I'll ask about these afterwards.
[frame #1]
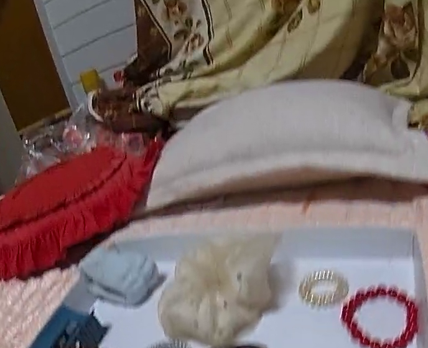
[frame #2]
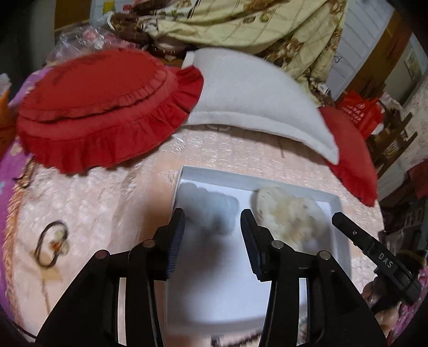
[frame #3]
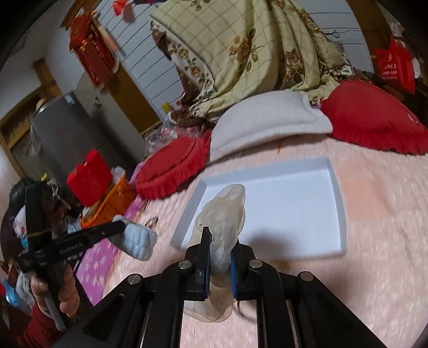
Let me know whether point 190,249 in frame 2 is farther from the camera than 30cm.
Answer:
No
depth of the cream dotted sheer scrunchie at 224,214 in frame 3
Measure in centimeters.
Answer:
Roughly 11.3cm
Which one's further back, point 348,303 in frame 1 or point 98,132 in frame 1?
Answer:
Point 98,132 in frame 1
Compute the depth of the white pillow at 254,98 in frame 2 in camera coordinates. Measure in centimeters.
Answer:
Roughly 26.5cm
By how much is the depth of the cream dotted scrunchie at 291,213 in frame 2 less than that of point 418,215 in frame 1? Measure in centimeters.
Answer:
15.1cm
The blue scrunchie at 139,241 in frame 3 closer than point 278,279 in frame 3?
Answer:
No
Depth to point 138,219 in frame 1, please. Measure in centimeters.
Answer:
Roughly 53.1cm
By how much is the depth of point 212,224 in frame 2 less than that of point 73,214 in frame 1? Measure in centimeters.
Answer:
30.0cm
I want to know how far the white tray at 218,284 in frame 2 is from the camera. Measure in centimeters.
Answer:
Roughly 17.3cm
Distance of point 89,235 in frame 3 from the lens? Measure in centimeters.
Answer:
Roughly 15.1cm
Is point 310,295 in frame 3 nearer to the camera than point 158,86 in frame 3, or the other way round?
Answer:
Point 310,295 in frame 3
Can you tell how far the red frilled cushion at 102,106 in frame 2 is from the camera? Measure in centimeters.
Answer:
Roughly 16.5cm
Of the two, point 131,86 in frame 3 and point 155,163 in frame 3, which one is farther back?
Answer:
Point 131,86 in frame 3
